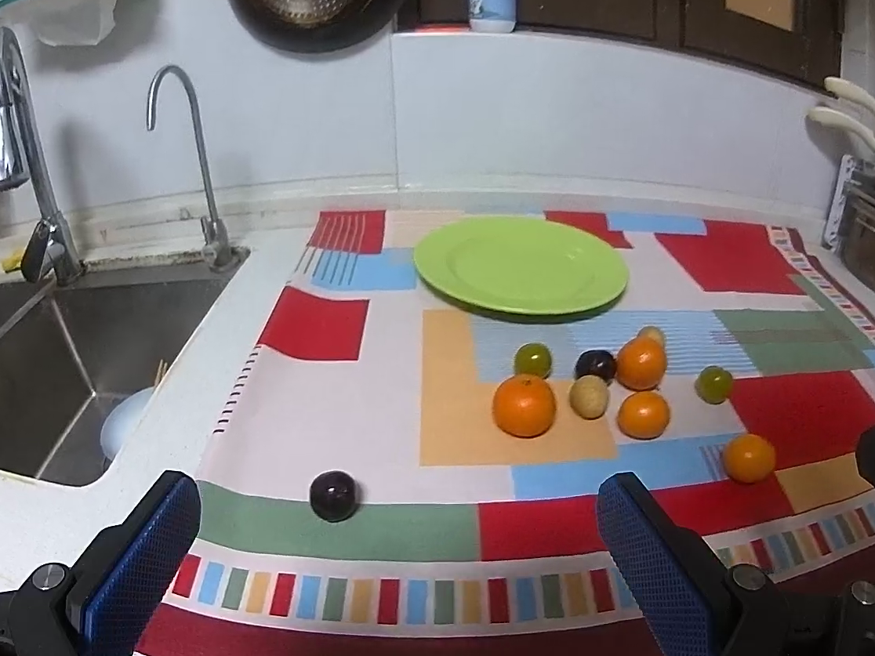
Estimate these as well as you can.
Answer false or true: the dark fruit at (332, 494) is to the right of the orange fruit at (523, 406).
false
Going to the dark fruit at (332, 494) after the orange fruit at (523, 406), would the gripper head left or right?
left
